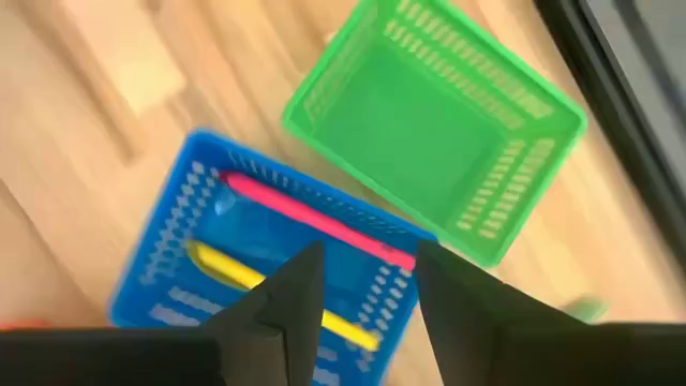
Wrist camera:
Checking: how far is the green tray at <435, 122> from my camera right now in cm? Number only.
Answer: 26
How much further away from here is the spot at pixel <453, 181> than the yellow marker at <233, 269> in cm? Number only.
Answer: 4
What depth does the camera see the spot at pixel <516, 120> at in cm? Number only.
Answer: 24
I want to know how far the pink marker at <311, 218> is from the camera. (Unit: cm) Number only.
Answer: 22
